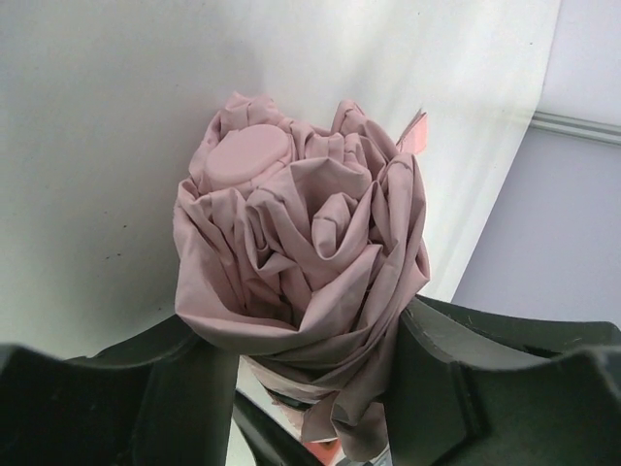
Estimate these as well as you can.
Prompt: How far is the umbrella near (310, 243) from where the picture was taken? I need it in meters. Answer in JSON.
Response: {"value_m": 0.095}

Prompt: Checking: how far is the point at (366, 164) from my camera right now? I need it in meters. Answer in JSON.
Response: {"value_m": 0.116}

Prompt: Depth of the point at (25, 134) from the viewer? I need it in meters. Answer in JSON.
Response: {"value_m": 0.076}

Prompt: Estimate the distance that separates the round pink cap near (247, 155) and the point at (83, 339). I need it in meters. Answer in JSON.
Response: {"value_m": 0.068}

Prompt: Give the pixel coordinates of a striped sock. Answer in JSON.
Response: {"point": null}

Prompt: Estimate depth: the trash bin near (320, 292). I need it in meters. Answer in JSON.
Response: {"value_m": null}

